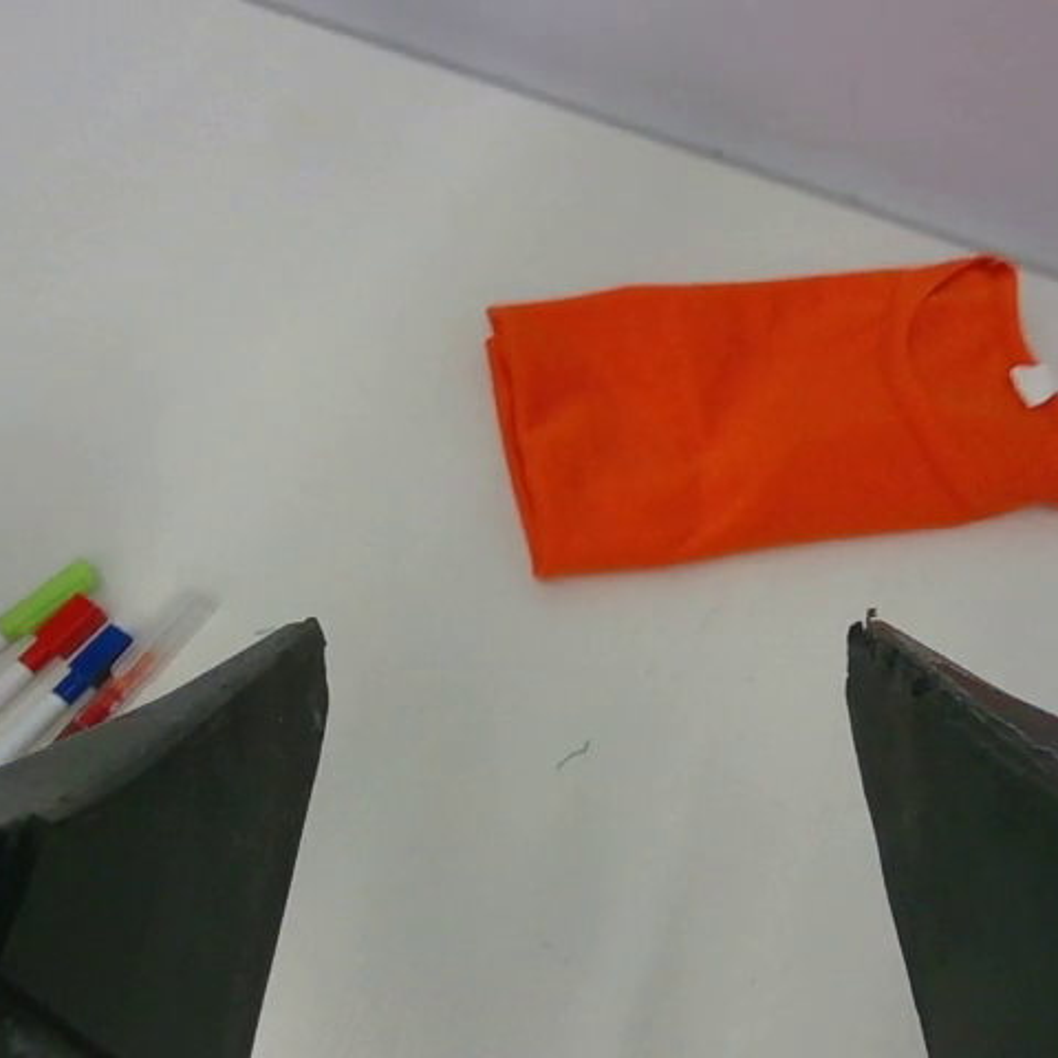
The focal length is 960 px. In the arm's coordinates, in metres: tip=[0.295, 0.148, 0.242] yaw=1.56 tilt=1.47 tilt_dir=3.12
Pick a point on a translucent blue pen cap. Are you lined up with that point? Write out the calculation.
Translucent blue pen cap: pixel (89, 671)
Going straight down, the gripper lands at: (514, 929)
Gap right in the picture ≈ -0.167 m
Gap up in the picture ≈ 0.085 m
Picture right, in the arm's axes = (cos(yaw), sin(yaw)) = (cos(1.56), sin(1.56)) = (0.011, 1.000)
Picture up, in the arm's axes = (-sin(yaw), cos(yaw)) = (-1.000, 0.011)
Move = gap right · picture right + gap up · picture up = -0.167 · (0.011, 1.000) + 0.085 · (-1.000, 0.011) = (-0.087, -0.166) m
New position = tip + move = (0.295, 0.148) + (-0.087, -0.166) = (0.208, -0.018) m
Distance to move = √((-0.087)² + (-0.166)²) = 0.187 m
Lined up (within 0.02 m)? 0.187 ≥ 0.02, so no
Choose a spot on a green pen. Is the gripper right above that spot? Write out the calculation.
Green pen: pixel (76, 578)
Going straight down, the gripper lands at: (514, 929)
Gap right in the picture ≈ -0.184 m
Gap up in the picture ≈ 0.126 m
Picture right, in the arm's axes = (cos(yaw), sin(yaw)) = (cos(1.56), sin(1.56)) = (0.011, 1.000)
Picture up, in the arm's axes = (-sin(yaw), cos(yaw)) = (-1.000, 0.011)
Move = gap right · picture right + gap up · picture up = -0.184 · (0.011, 1.000) + 0.126 · (-1.000, 0.011) = (-0.128, -0.183) m
New position = tip + move = (0.295, 0.148) + (-0.128, -0.183) = (0.167, -0.035) m
Distance to move = √((-0.128)² + (-0.183)²) = 0.223 m
Lined up (within 0.02 m)? 0.223 ≥ 0.02, so no
